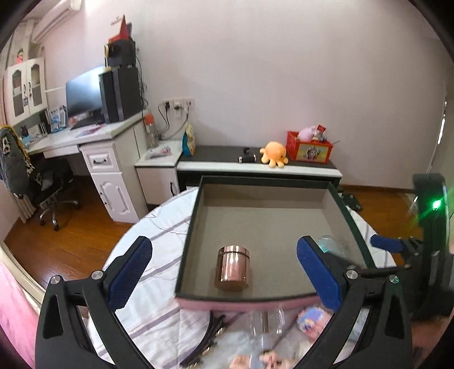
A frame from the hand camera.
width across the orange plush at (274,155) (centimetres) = 17.2
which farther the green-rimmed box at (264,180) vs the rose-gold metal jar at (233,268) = green-rimmed box
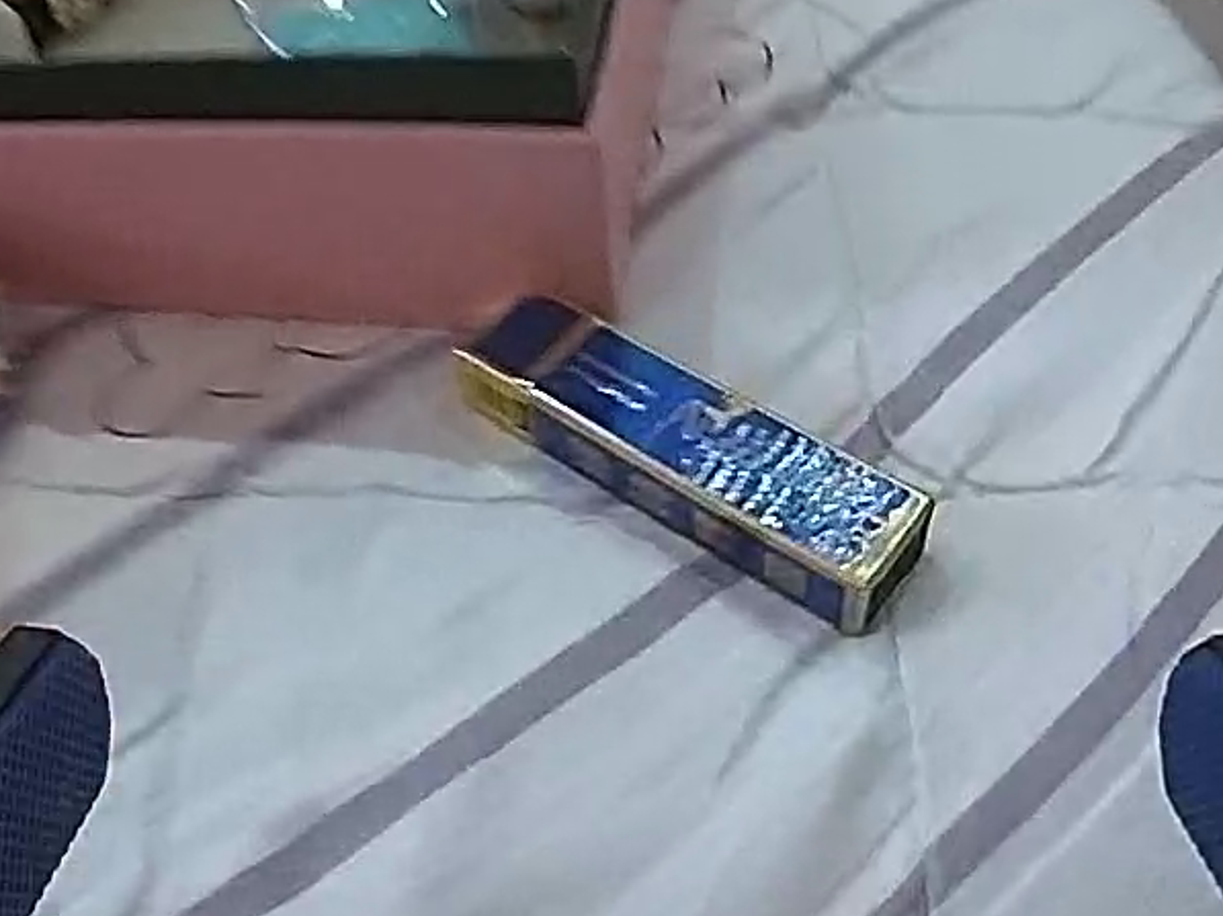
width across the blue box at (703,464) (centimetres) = 2.4
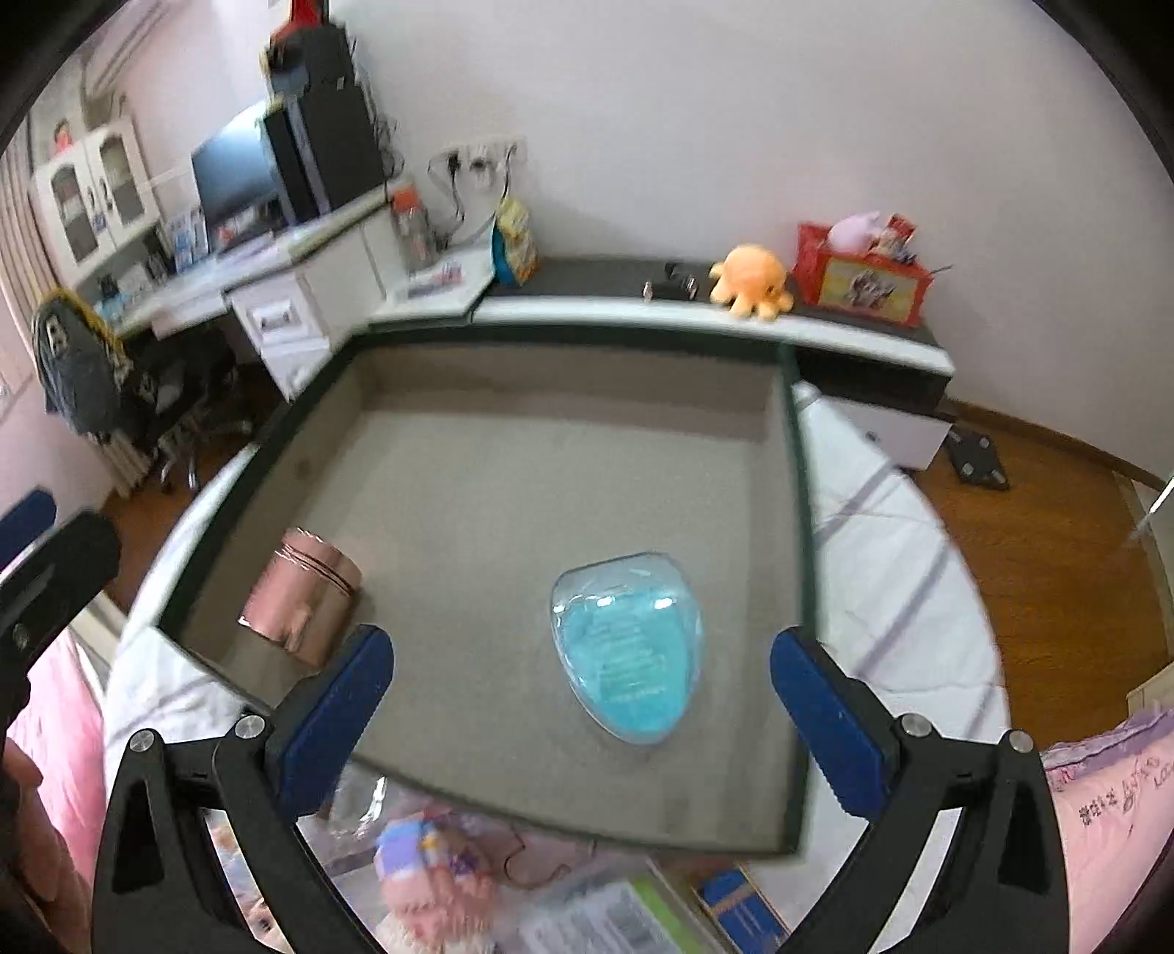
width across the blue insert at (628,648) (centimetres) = 5.9
